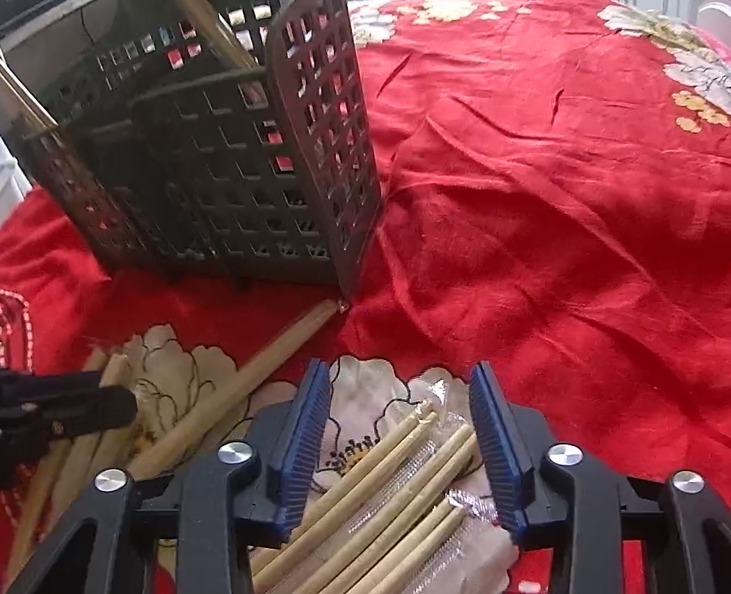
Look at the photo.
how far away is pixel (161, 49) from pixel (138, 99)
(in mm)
84 mm
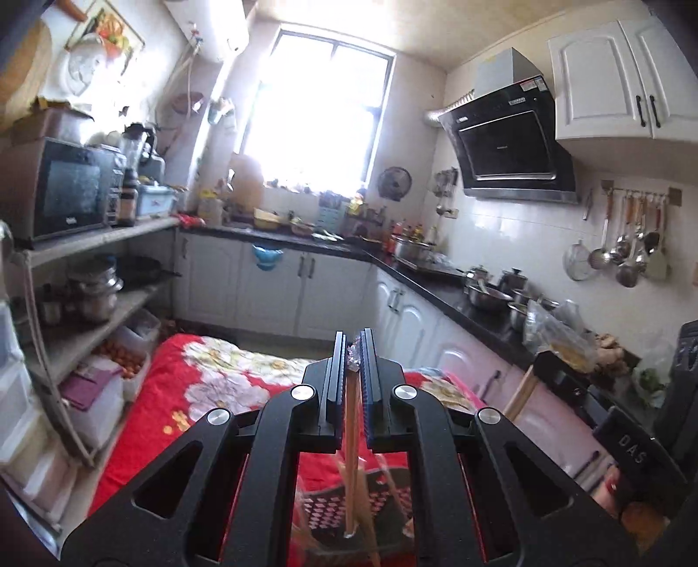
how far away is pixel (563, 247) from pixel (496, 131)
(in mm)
680 mm
